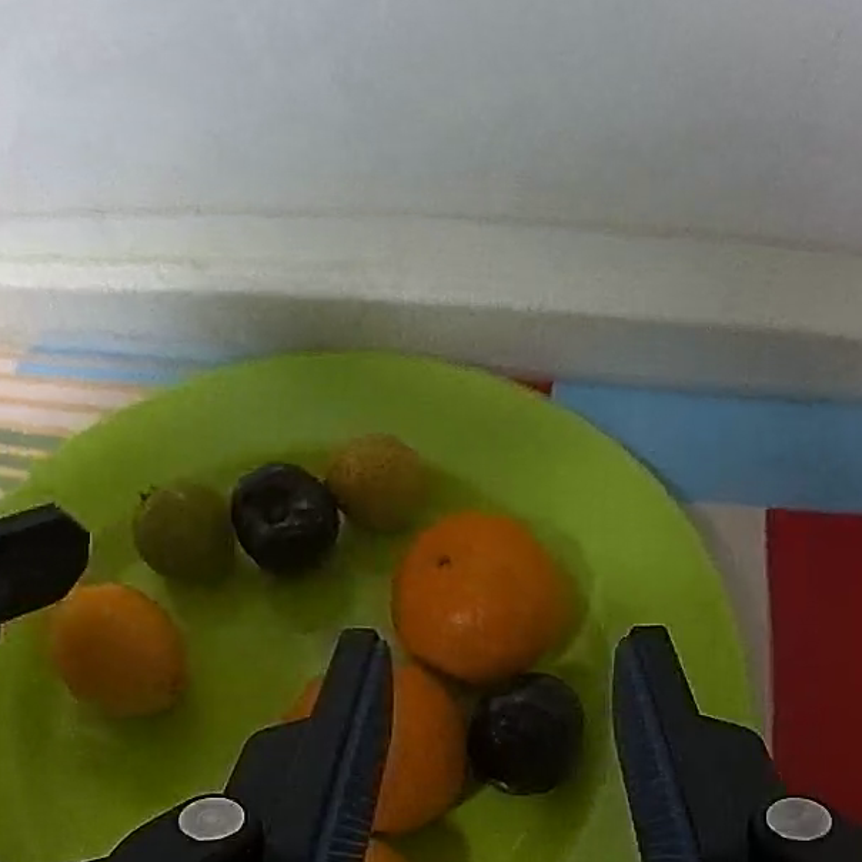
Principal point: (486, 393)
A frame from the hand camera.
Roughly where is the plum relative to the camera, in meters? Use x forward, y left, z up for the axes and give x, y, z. (0.180, -0.005, -0.067)
